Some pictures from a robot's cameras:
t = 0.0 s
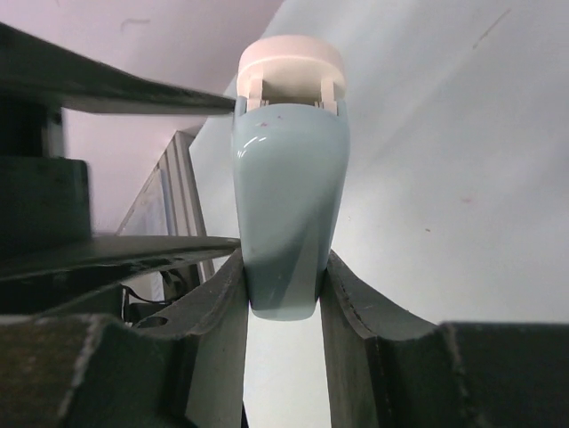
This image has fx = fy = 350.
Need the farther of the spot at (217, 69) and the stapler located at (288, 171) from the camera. spot at (217, 69)
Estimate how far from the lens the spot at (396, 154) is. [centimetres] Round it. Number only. 24
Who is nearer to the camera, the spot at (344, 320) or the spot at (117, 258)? spot at (344, 320)
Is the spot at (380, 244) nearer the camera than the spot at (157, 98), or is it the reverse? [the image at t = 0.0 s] spot at (157, 98)
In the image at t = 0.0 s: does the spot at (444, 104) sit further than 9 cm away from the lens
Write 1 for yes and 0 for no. 1
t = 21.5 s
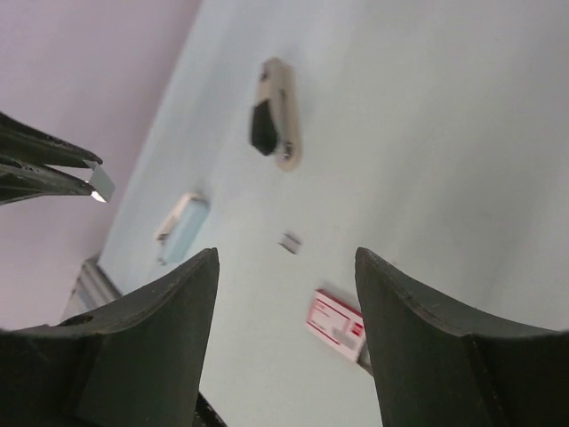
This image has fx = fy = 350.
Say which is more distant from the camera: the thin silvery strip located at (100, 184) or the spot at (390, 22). spot at (390, 22)
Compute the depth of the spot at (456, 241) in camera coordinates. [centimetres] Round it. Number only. 29
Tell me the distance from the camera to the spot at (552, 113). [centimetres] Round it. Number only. 27
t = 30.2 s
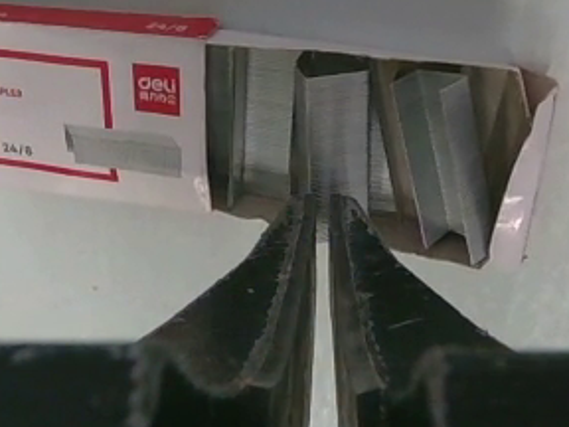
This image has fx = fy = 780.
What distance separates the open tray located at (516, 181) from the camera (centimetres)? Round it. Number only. 14
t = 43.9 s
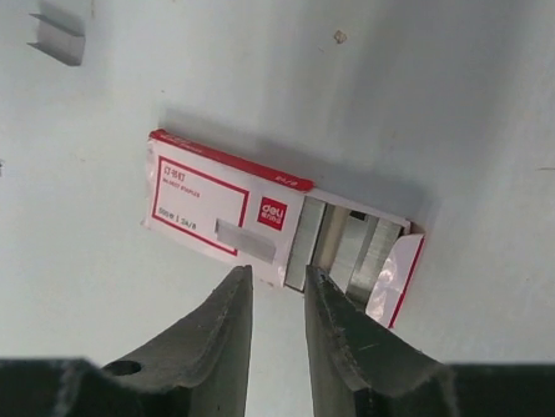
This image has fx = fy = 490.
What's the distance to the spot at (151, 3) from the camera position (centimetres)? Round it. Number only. 18
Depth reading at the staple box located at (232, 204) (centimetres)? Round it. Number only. 17
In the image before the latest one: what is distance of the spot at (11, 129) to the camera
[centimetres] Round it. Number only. 16
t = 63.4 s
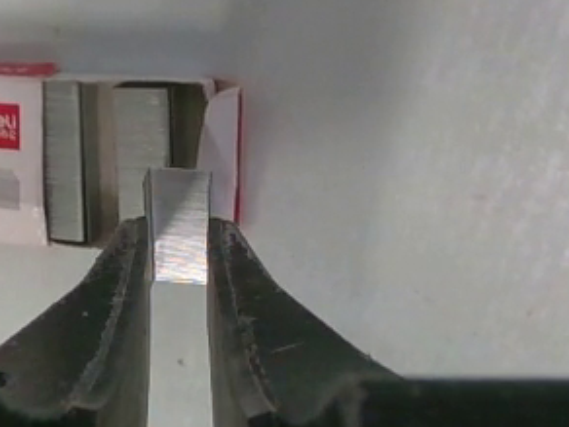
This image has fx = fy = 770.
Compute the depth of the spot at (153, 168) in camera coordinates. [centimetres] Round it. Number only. 15
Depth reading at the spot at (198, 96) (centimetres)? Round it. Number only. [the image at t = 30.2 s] 14
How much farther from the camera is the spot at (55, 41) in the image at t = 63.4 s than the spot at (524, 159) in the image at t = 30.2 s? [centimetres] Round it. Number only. 3
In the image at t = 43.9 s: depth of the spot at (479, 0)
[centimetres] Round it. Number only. 13
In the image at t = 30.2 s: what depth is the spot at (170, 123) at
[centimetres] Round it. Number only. 15
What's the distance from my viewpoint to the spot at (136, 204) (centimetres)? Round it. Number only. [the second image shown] 68
